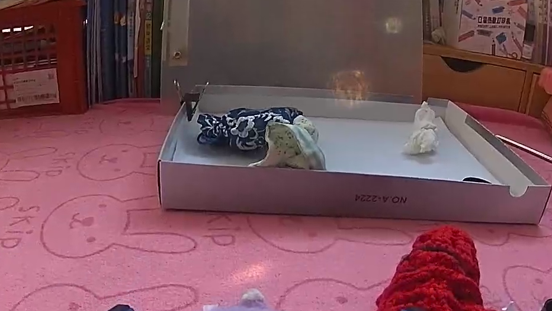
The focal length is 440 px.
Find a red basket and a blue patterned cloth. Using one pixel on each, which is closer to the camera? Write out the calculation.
Red basket: pixel (17, 61), depth ≈ 44.7 cm
Blue patterned cloth: pixel (240, 128), depth ≈ 35.8 cm
Comparison: 35.8 < 44.7
Closer to the camera: blue patterned cloth
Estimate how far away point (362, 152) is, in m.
0.405
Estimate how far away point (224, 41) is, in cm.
48.5
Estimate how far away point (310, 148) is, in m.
0.280
